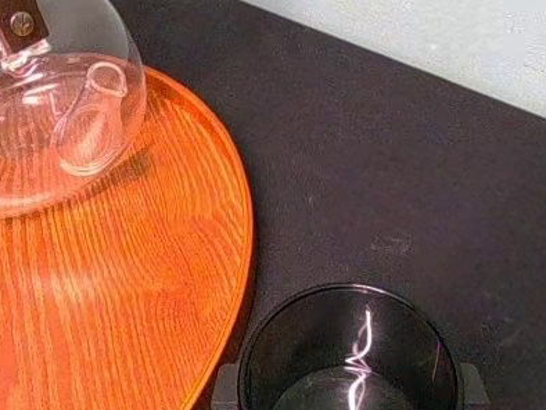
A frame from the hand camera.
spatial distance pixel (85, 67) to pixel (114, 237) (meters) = 0.081
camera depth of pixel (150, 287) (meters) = 0.253
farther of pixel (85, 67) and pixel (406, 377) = pixel (85, 67)
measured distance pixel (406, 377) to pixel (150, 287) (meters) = 0.124
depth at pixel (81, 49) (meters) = 0.256
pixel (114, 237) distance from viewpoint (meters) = 0.276
